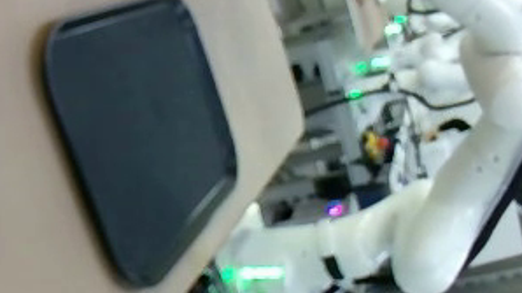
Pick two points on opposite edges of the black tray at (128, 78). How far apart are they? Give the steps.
Real span ≈ 26.0 cm
Opposite edges: (105, 11), (185, 250)
Span in pixels = √((185 - 105)² + (250 - 11)²) = 252 px
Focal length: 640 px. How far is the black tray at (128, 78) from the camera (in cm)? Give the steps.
Depth = focal length × real span / span in pixels = 640 × 26.0 / 252 = 66.0 cm
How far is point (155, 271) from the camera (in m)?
0.607
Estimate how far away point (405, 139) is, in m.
2.615
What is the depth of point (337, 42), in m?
2.549
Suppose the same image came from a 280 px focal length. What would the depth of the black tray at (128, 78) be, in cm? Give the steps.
Depth = focal length × real span / span in pixels = 280 × 26.0 / 252 = 28.9 cm
